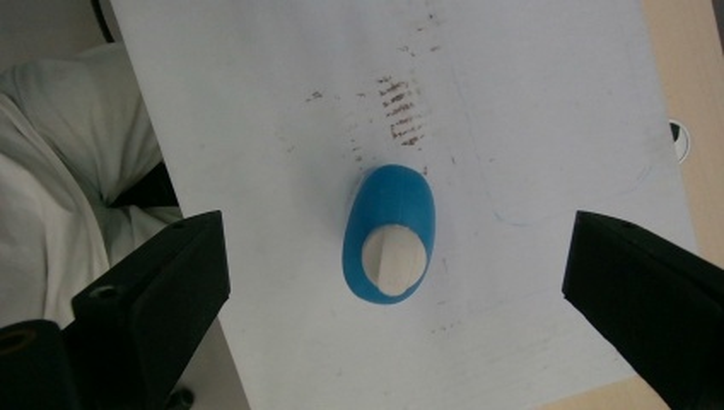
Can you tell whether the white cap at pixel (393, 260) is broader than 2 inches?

No.

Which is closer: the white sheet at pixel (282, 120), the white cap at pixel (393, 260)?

The white cap.

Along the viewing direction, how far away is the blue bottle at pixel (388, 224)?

~7.5 inches.

